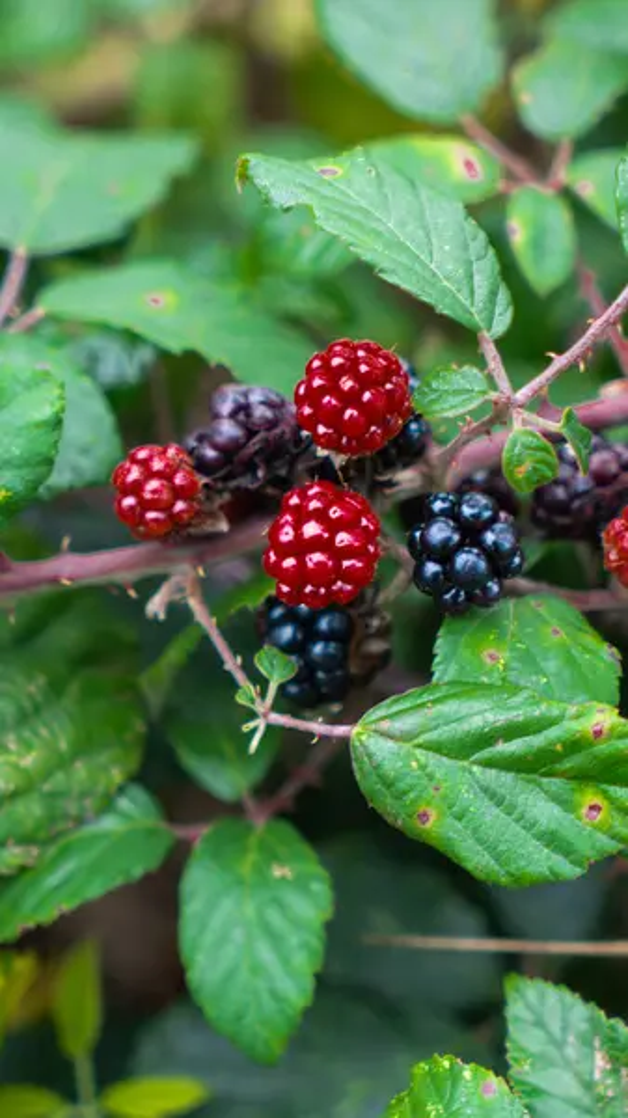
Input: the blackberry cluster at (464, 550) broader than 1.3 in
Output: no
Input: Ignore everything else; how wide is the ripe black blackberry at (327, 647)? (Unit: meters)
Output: 0.019 m
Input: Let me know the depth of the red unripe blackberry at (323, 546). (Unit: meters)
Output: 0.234 m
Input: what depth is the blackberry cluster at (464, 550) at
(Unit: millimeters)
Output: 242 mm
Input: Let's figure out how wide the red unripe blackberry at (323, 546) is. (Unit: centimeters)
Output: 1.5 cm
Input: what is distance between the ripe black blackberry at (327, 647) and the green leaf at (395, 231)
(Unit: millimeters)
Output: 62 mm
